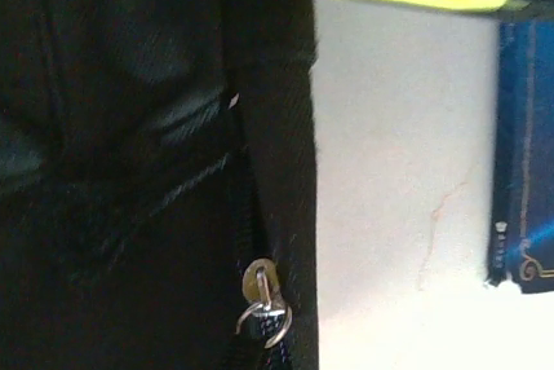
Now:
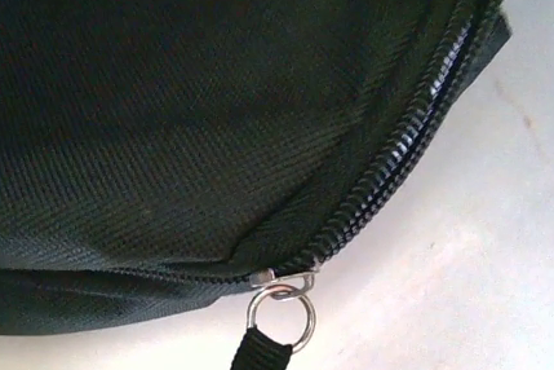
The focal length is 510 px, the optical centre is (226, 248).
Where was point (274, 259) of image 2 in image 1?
moved
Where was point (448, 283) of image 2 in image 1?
out of view
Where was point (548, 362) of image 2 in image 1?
out of view
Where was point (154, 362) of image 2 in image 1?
out of view
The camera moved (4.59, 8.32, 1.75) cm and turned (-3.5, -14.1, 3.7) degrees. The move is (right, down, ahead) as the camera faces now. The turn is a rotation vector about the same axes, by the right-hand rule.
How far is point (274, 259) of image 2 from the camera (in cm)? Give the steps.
In image 1: it moved, so can't triangulate
Estimated depth ≈ 10.4 cm
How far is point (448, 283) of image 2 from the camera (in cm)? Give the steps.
In image 1: out of view, so can't triangulate
Estimated depth ≈ 17.1 cm
